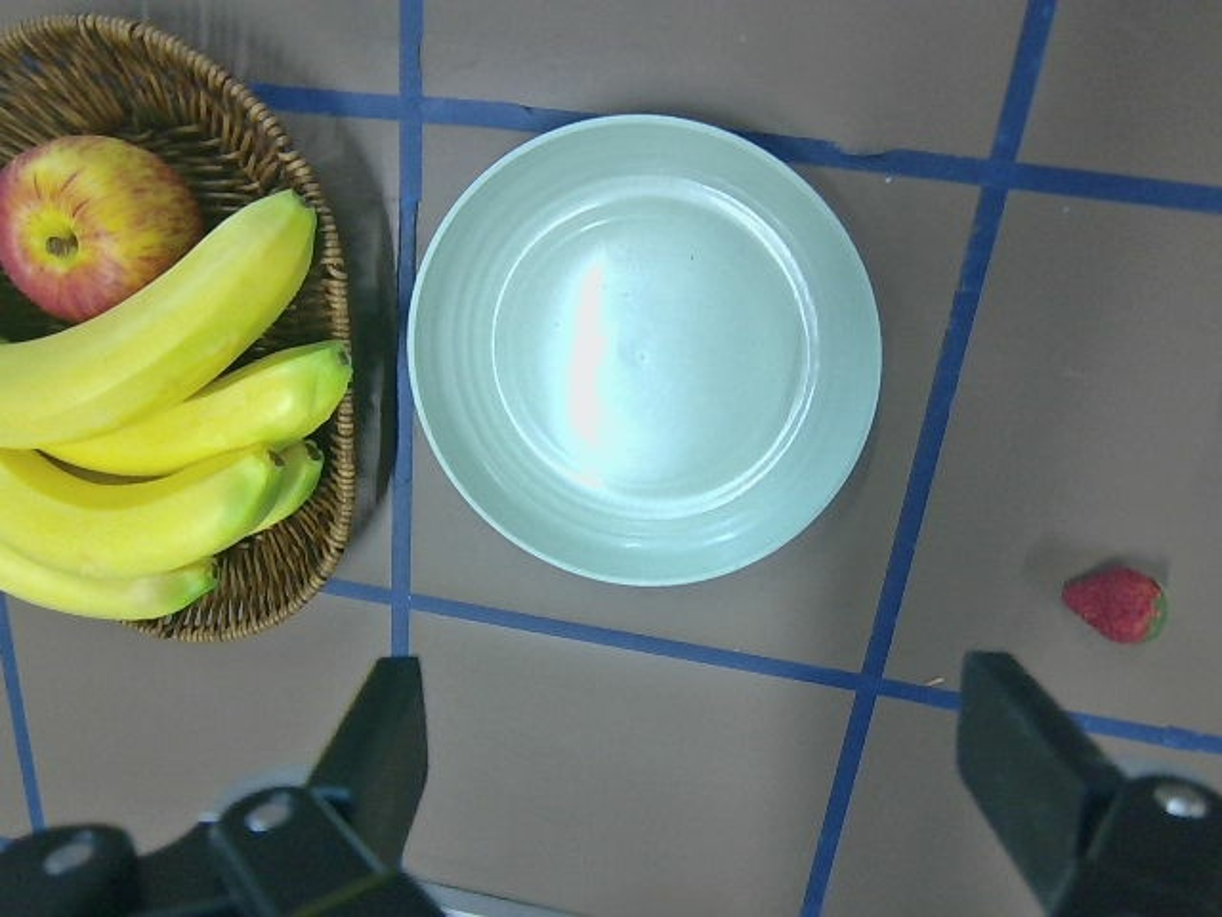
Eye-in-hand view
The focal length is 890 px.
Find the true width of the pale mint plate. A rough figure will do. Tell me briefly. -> The real-world width of the pale mint plate is close to 19cm.
